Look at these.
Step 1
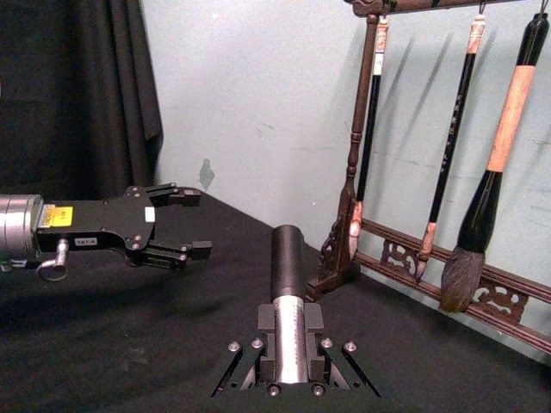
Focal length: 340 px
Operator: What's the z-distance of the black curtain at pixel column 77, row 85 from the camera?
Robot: 80.9 cm
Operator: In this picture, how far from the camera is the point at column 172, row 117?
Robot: 85.5 cm
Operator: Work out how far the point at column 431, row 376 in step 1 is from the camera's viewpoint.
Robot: 32.2 cm
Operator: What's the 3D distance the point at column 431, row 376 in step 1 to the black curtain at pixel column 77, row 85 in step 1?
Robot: 91.3 cm
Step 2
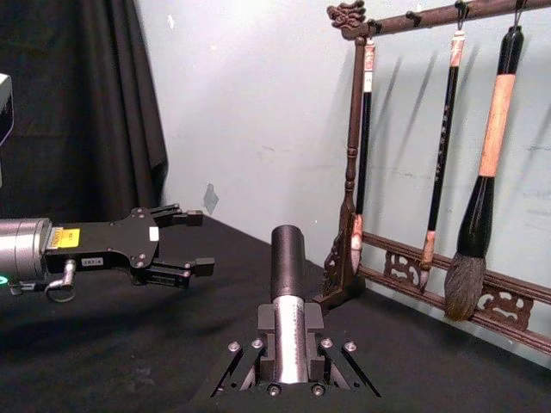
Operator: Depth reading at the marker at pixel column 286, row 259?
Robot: 16.8 cm
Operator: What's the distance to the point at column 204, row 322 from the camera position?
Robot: 41.2 cm
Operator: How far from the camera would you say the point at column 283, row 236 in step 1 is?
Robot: 17.7 cm
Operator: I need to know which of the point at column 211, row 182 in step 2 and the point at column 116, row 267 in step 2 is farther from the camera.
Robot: the point at column 211, row 182 in step 2
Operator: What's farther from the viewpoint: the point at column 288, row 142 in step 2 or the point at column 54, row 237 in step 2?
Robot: the point at column 288, row 142 in step 2
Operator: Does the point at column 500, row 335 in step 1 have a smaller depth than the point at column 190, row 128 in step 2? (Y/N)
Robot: Y
